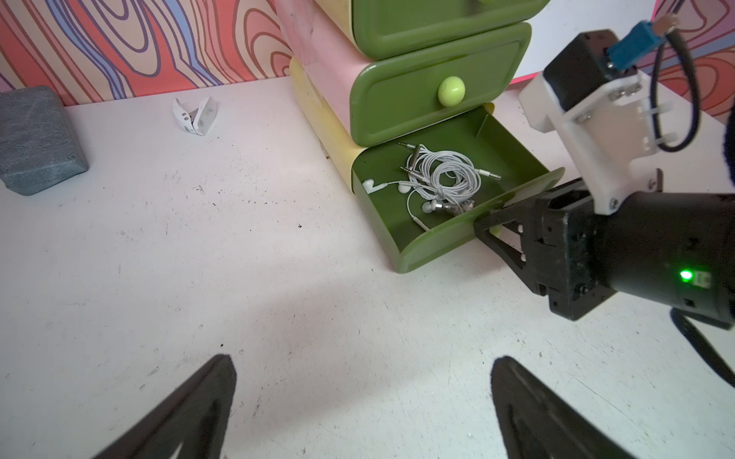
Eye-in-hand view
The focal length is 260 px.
- the white clip at (x=195, y=121) distance from fingertips: 38.3 centimetres
- Euclidean distance to the bottom drawer at (x=473, y=134) from fingertips: 34.0 centimetres
